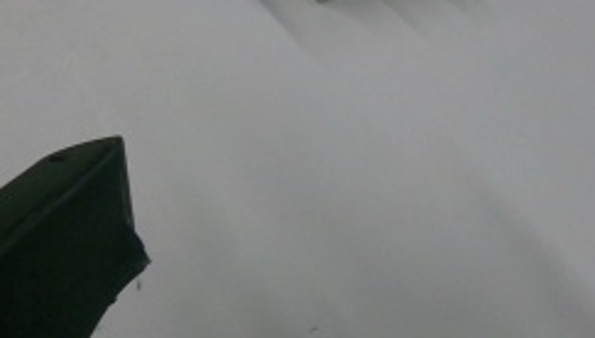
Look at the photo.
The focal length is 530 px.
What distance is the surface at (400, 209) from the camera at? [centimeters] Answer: About 17.2 cm
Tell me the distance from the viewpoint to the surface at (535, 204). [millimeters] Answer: About 178 mm
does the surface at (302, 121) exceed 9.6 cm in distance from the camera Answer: Yes
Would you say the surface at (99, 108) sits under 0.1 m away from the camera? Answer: No
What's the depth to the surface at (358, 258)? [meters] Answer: About 0.162 m
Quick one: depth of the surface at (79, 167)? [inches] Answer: About 3.2 in
